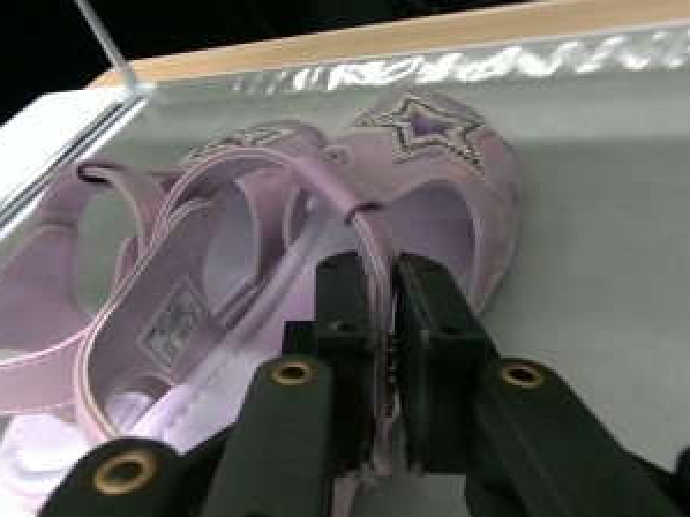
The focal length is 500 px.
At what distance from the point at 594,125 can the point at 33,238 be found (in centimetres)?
20.7

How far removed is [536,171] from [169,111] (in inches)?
9.55

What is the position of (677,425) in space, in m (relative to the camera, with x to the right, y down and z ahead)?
(0.079, 0.040, 0.122)

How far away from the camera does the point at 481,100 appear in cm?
23.1

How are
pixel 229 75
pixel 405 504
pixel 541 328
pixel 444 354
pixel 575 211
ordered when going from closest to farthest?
pixel 444 354 → pixel 405 504 → pixel 541 328 → pixel 575 211 → pixel 229 75

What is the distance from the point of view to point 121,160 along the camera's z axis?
1.004 ft

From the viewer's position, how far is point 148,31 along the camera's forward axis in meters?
0.979

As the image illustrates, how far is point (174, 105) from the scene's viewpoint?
0.333 metres

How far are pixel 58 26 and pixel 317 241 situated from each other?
0.952 m

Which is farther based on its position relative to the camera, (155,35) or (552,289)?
(155,35)

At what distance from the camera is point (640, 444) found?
121mm

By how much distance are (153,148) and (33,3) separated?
0.764m

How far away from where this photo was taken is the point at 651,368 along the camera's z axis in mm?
132

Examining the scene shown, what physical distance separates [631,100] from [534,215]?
0.071 metres

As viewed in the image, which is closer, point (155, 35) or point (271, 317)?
point (271, 317)

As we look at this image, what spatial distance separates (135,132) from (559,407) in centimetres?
32.7

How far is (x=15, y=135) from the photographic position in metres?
0.413

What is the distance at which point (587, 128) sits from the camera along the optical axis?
198 mm

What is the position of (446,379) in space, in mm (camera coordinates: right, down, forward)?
(15, 18, 75)

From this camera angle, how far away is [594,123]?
19.8cm

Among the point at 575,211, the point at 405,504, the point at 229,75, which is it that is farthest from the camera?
the point at 229,75

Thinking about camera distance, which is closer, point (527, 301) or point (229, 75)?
point (527, 301)

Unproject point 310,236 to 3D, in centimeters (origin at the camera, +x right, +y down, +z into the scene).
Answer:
(-1.1, -0.7, 16.4)
